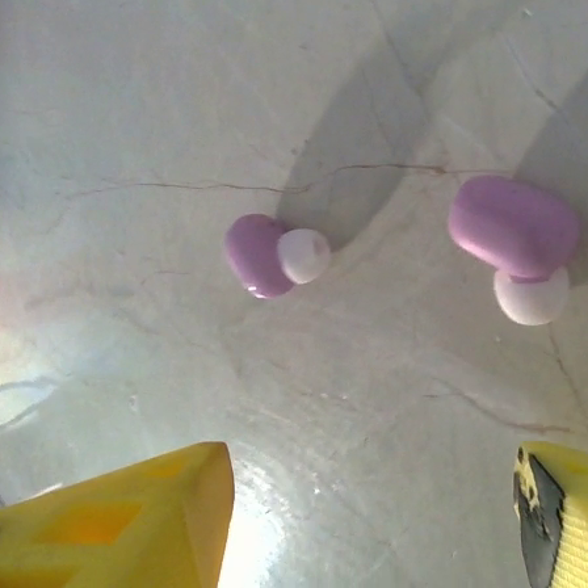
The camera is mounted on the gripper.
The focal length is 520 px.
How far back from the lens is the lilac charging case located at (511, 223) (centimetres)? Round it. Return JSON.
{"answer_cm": 9}
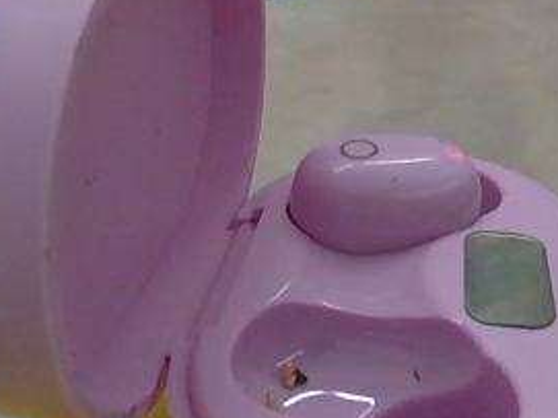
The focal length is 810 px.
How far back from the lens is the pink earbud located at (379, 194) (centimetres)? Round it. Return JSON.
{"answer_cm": 8}
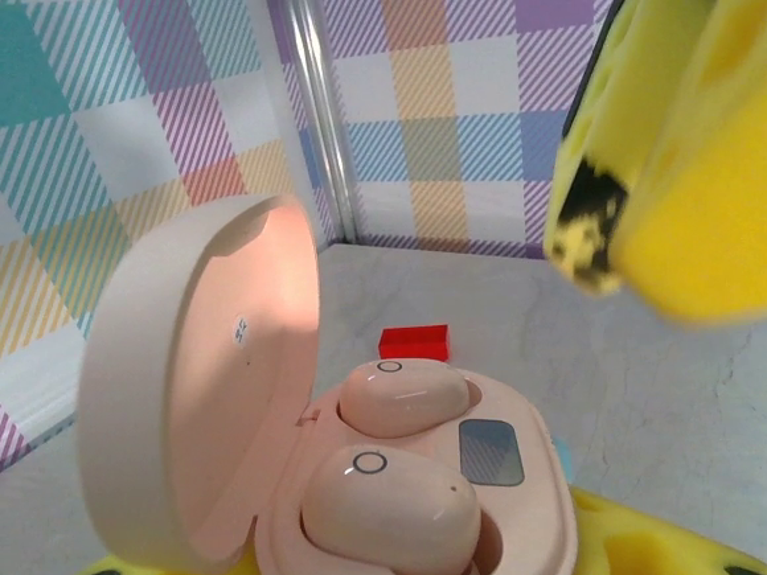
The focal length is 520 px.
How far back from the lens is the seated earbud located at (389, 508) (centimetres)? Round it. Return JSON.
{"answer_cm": 6}
